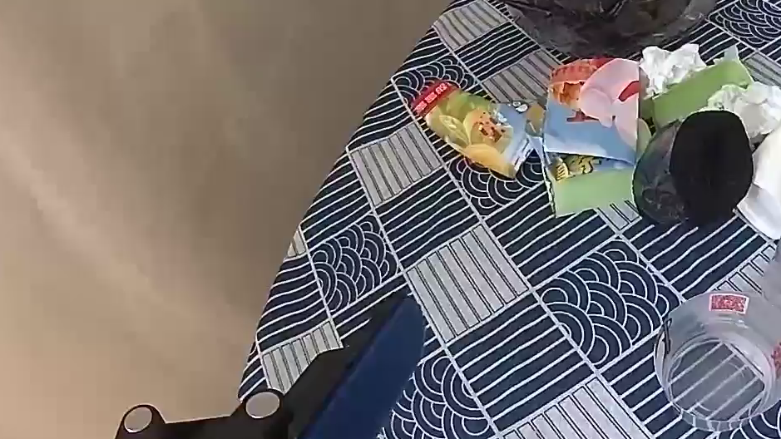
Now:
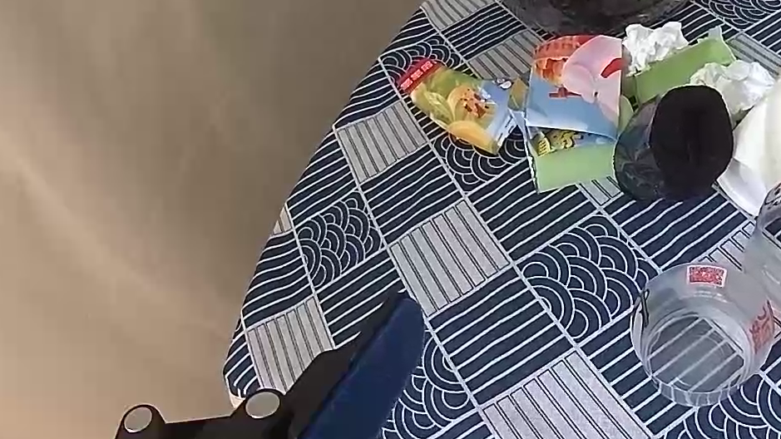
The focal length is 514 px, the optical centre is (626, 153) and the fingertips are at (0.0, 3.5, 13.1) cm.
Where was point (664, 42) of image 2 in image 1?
[682, 65]
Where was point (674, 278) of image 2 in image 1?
[696, 305]
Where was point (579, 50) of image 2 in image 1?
[596, 73]
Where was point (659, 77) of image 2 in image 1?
[677, 101]
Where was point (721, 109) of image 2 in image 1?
[740, 133]
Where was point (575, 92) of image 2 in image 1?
[592, 116]
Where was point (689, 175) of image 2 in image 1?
[709, 199]
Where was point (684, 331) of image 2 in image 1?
[705, 356]
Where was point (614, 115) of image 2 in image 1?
[632, 139]
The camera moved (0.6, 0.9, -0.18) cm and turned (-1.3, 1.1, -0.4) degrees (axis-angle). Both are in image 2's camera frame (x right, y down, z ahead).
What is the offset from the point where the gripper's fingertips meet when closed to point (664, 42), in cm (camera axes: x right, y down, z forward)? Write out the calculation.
In image 1: (682, 65)
Lens distortion: too large to triangulate
Depth ≈ 36.6 cm
Right of the camera = (x − centre x) × depth / focal length = (664 − 626) × 36.6 / 514 = 2.7 cm
Down from the camera = (y − centre y) × depth / focal length = (42 − 153) × 36.6 / 514 = -7.9 cm
From the fingertips = (right, down, depth) − fingertips = (2.7, -7.9, 36.6) − (0.0, 3.5, 13.1) = (2.7, -11.4, 23.5) cm
If I closed now, would that point be between the fingertips? no
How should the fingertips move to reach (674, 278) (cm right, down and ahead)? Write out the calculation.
In image 1: (696, 305)
Lens distortion: too large to triangulate
Depth ≈ 25.7 cm
Right of the camera ≈ 2.5 cm
Down from the camera ≈ 6.4 cm
From the fingertips = (right, down, depth) − fingertips = (2.5, 6.4, 25.7) − (0.0, 3.5, 13.1) = (2.5, 2.9, 12.6) cm
If I closed now, would that point be between the fingertips? no
